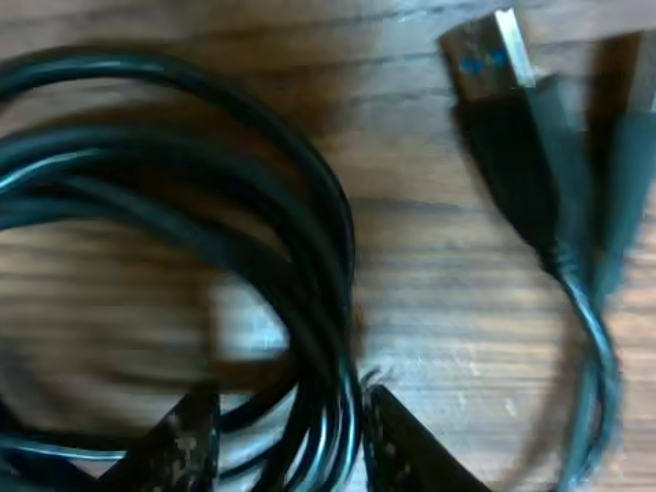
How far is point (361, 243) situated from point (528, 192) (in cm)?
3.3

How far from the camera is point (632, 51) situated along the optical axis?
0.273 ft

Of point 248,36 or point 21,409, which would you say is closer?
point 248,36

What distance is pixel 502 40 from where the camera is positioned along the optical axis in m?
0.08

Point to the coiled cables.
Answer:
(328, 274)

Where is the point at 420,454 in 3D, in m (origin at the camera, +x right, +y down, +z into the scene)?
(0.013, 0.030, 0.065)

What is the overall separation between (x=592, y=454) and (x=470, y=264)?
0.221 feet

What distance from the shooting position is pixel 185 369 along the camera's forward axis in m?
0.10

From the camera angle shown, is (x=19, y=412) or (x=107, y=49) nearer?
(x=107, y=49)

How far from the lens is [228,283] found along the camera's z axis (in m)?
0.10

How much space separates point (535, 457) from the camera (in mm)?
123

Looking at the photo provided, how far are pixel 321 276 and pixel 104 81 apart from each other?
0.06 meters

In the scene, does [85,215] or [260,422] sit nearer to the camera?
[85,215]

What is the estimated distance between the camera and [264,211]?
0.09 m

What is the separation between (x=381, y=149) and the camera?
0.09 m

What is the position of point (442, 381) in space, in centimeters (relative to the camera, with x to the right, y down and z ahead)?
(2.8, 3.3, 11.1)

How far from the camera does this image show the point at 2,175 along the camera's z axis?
3.08 inches
